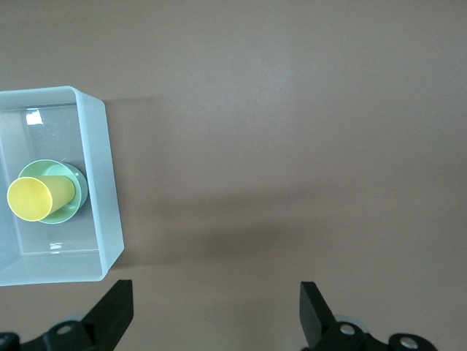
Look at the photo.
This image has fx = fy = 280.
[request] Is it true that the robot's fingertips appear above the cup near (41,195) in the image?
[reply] No.
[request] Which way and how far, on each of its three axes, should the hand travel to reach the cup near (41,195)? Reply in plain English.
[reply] It's 316 mm to the left, 7 mm up and 306 mm forward.
